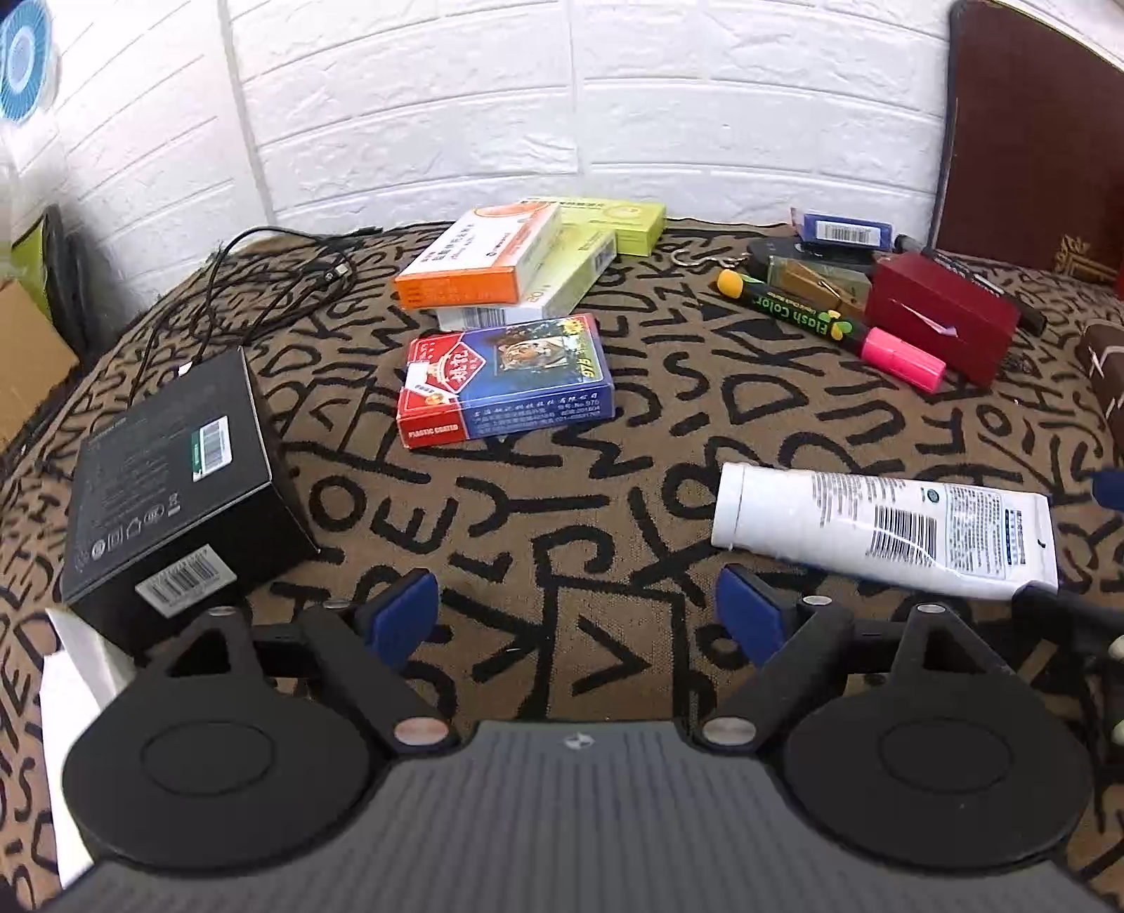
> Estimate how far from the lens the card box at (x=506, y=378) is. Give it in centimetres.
Somewhere near 15.9 centimetres.
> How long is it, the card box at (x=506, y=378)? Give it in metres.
About 0.065 metres.
